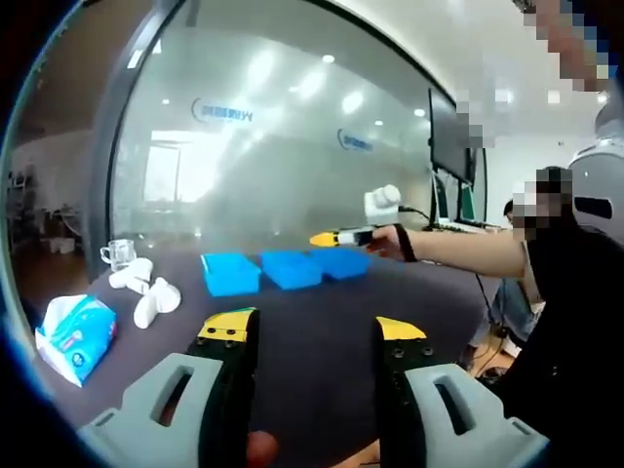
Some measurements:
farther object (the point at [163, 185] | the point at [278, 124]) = point at [278, 124]
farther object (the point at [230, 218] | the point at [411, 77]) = point at [411, 77]
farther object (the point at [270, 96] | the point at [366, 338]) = point at [270, 96]
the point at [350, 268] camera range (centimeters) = 58
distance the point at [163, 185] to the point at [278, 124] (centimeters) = 50
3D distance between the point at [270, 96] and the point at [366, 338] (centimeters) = 87
